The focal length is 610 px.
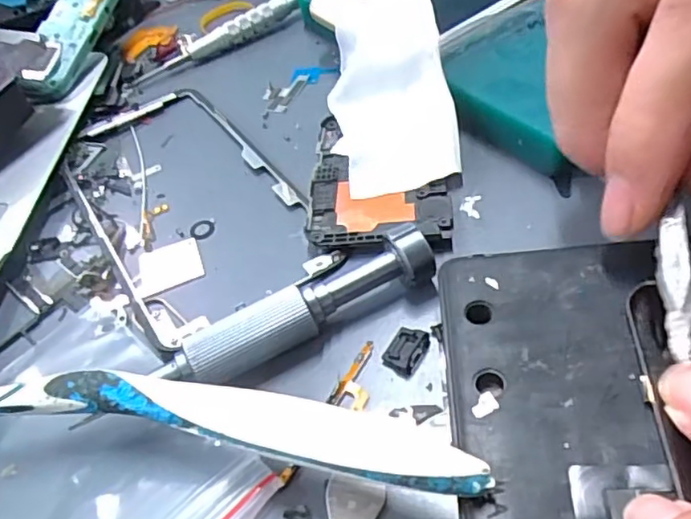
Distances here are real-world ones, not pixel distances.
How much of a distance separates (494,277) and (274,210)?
0.088m

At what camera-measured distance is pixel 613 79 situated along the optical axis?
5.59 inches

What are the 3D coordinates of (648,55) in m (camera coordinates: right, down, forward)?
(0.065, -0.044, 0.130)

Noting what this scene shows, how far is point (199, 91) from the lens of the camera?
27.6cm

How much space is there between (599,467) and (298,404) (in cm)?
6.4

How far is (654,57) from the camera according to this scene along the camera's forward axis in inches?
5.08

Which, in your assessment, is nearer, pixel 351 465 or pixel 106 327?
pixel 351 465

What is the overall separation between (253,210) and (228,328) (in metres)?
0.061

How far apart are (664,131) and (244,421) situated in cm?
11.2

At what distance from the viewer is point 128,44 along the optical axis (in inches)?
12.68

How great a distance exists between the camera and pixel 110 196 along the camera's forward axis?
236mm

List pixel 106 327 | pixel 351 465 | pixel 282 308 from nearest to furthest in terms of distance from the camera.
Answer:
pixel 351 465
pixel 282 308
pixel 106 327

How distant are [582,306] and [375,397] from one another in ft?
0.186

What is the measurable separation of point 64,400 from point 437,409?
94 mm

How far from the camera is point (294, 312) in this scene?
16.8 cm

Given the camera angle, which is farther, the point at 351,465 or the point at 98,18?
the point at 98,18

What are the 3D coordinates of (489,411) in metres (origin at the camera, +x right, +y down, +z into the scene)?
(0.032, 0.034, 0.135)

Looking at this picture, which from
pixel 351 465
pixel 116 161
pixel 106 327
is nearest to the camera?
pixel 351 465

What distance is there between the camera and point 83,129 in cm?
26.4

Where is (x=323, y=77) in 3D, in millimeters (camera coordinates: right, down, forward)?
(-10, -80, 267)

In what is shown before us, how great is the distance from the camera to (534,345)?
143mm

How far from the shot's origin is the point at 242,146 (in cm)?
24.0

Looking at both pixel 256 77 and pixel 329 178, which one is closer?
pixel 329 178
